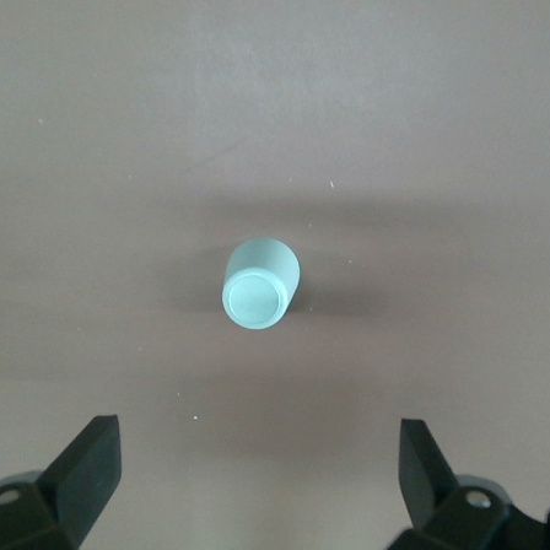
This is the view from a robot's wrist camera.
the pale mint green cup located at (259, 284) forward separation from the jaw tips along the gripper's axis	24.2 cm
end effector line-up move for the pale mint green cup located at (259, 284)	left by 1.8 cm, up by 0.9 cm
